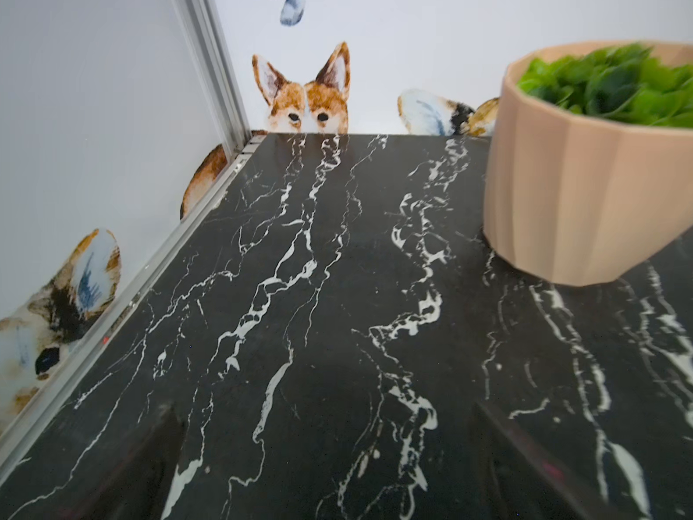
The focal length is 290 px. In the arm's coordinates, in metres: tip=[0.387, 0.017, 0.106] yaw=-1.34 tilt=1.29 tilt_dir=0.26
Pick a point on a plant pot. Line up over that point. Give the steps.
Plant pot: pixel (591, 185)
Where the gripper would land: (343, 483)
Offset right in the picture ≈ 0.142 m
Offset up in the picture ≈ 0.102 m
Picture right, in the arm's axes = (cos(yaw), sin(yaw)) = (cos(-1.34), sin(-1.34)) = (0.229, -0.973)
Picture up, in the arm's axes = (-sin(yaw), cos(yaw)) = (0.973, 0.229)
Move = offset right × picture right + offset up × picture up = 0.142 × (0.229, -0.973) + 0.102 × (0.973, 0.229) = (0.132, -0.115) m
New position = tip + move = (0.387, 0.017) + (0.132, -0.115) = (0.519, -0.098) m
Distance to move = √(0.132² + (-0.115)²) = 0.175 m
Lined up to begin with (within 0.02 m)? 0.175 ≥ 0.02, so no
